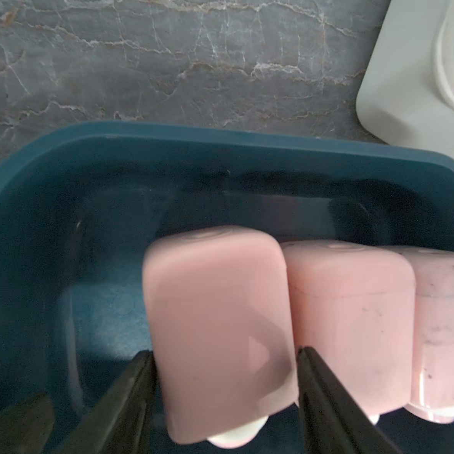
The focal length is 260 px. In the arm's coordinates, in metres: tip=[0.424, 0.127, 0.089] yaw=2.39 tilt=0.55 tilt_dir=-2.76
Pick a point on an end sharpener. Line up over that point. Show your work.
End sharpener: at (212, 316)
Spot straight below the gripper: (226, 371)
Gap right in the image ~ -0.007 m
Gap up in the image ~ 0.021 m
Image right, in the arm's axes = (cos(yaw), sin(yaw)) = (cos(2.39), sin(2.39)) = (-0.731, 0.683)
Image up, in the arm's axes = (-sin(yaw), cos(yaw)) = (-0.683, -0.731)
Move = gap right * image right + gap up * image up = -0.007 * (-0.731, 0.683) + 0.021 * (-0.683, -0.731) = (-0.009, -0.020) m
Goal = tip + move = (0.424, 0.127) + (-0.009, -0.020) = (0.415, 0.107) m
Distance to move = sqrt((-0.009)**2 + (-0.020)**2) = 0.022 m
Lined up before the move (within 0.02 m)? 0.022 >= 0.02, so no
